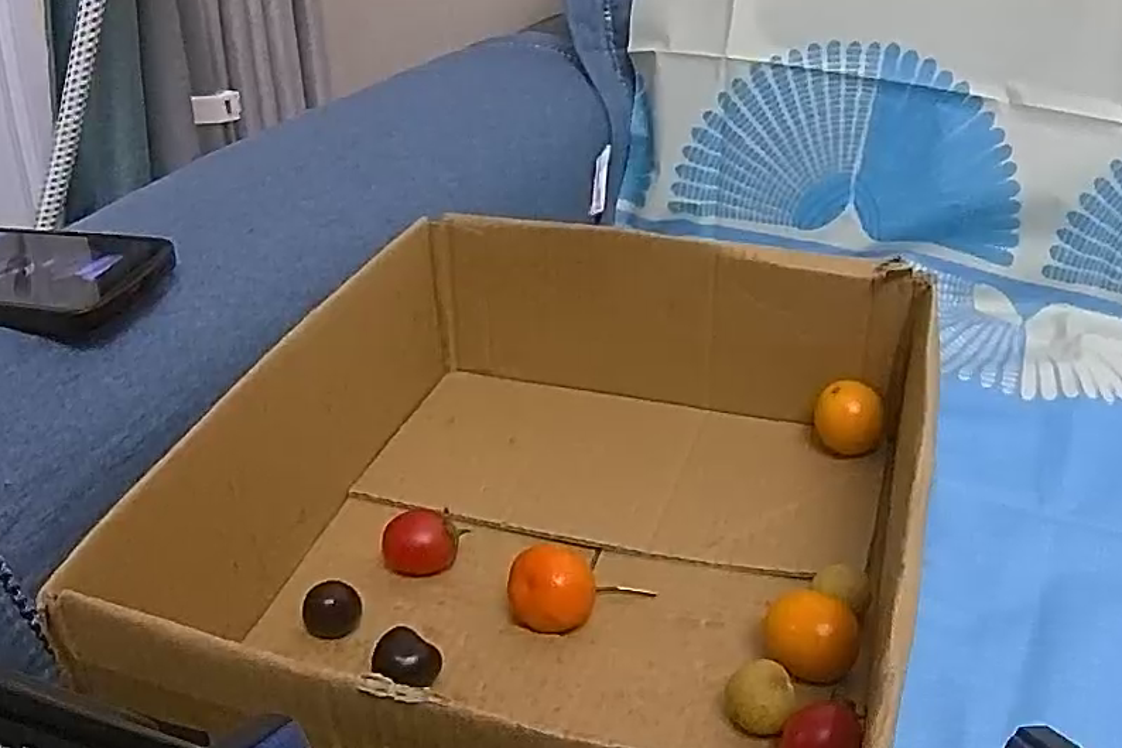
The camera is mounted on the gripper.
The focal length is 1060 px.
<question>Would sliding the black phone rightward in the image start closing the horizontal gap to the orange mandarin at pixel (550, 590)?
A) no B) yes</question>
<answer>B</answer>
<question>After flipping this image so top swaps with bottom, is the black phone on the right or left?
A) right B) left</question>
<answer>B</answer>
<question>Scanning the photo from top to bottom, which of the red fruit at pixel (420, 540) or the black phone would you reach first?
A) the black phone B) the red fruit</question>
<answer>A</answer>
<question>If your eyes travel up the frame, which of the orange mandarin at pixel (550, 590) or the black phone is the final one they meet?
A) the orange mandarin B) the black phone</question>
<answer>B</answer>
